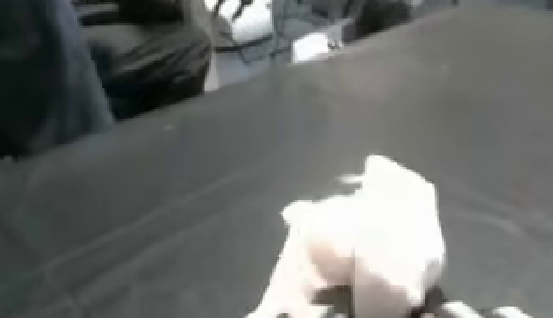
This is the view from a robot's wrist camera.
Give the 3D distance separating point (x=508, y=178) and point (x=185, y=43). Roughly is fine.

A string stretched from point (x=508, y=178) to point (x=185, y=43) would measure 121 cm.

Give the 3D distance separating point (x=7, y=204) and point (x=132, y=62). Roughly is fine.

A string stretched from point (x=7, y=204) to point (x=132, y=62) would measure 101 cm.

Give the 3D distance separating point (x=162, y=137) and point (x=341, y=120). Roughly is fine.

A string stretched from point (x=162, y=137) to point (x=341, y=120) would measure 16 cm.

